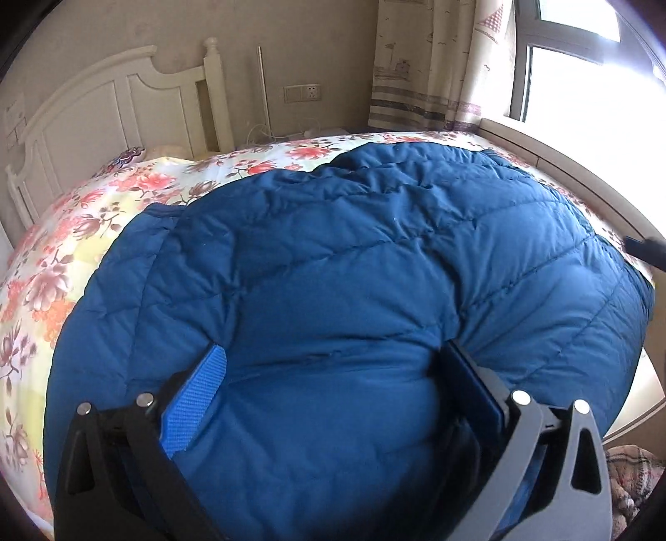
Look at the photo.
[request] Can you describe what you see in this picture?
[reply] My gripper is in front of a large blue quilted item lying on a bed with a floral sheet, with a pale headboard behind it and a bright window to the right.
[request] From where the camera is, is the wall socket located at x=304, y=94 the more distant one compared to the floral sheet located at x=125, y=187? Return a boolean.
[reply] true
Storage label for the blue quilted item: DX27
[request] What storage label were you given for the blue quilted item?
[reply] It's DX27.
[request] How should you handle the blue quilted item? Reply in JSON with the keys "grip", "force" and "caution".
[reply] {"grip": "pinch a fold or edge of the fabric between the fingers", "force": "gentle but firm enough that the smooth fabric does not slip", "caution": "lift slowly and avoid dragging the floral sheet along with it"}
